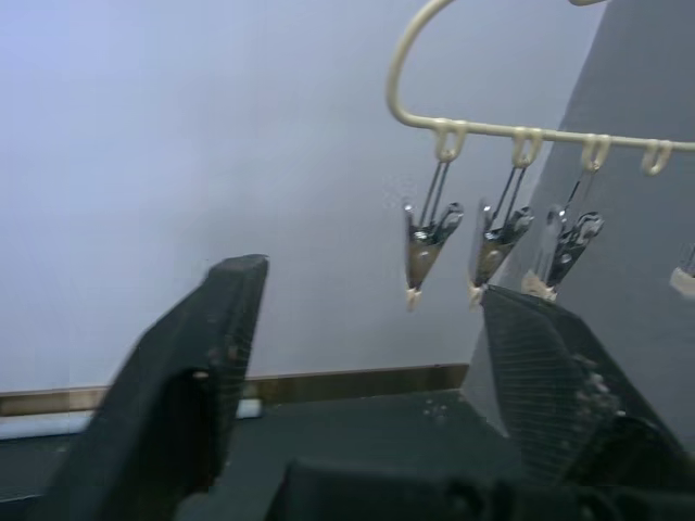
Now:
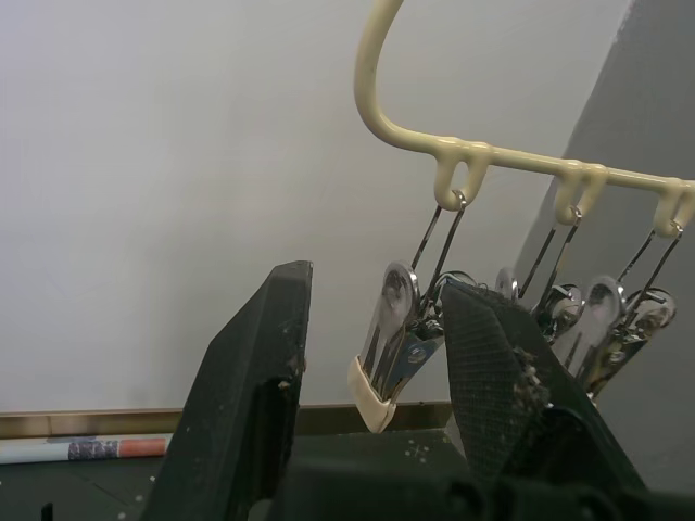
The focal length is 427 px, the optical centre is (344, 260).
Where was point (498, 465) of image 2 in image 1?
on the gripper
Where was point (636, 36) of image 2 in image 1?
out of view
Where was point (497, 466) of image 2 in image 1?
on the gripper
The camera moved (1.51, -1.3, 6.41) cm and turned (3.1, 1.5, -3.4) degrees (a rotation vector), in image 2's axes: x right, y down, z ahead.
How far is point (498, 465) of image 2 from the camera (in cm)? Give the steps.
In image 1: it moves with the camera, so can't triangulate
Depth by eye: about 6.7 cm
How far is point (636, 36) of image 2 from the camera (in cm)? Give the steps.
In image 1: out of view, so can't triangulate
Depth by eye: about 75.2 cm
